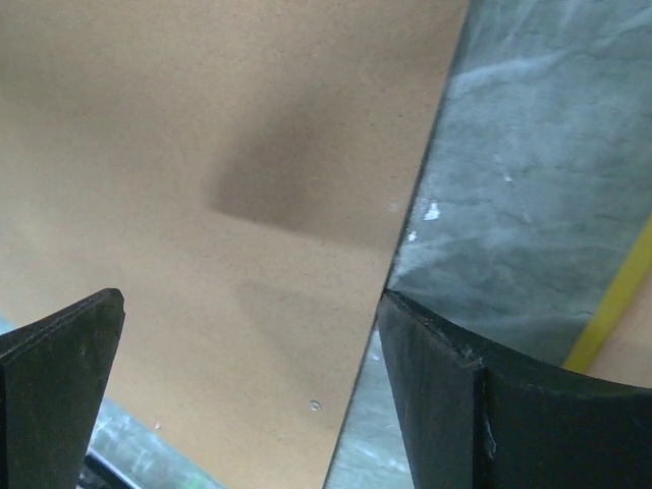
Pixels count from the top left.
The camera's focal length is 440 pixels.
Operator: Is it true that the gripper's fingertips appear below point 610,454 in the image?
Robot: no
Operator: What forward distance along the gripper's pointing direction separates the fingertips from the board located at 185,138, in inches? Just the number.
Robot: 2.4
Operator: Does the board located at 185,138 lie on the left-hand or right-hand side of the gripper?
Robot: left
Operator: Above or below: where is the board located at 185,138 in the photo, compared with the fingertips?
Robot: above
